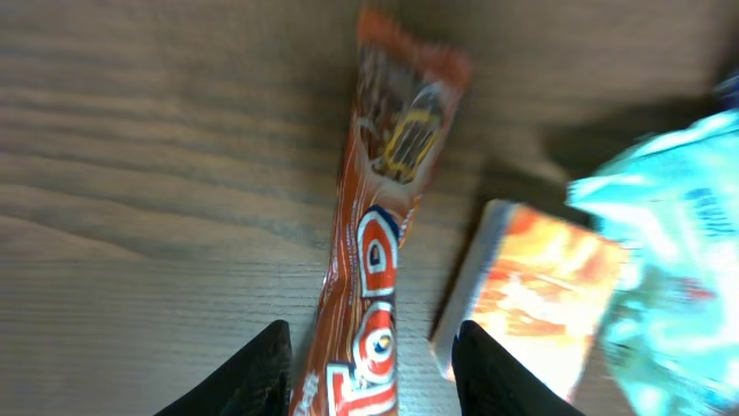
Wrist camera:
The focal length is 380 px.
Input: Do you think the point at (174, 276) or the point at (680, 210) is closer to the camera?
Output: the point at (680, 210)
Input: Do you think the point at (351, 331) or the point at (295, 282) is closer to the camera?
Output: the point at (351, 331)
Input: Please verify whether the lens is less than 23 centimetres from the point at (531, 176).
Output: yep
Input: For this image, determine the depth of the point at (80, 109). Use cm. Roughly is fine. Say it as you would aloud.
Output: sixteen centimetres
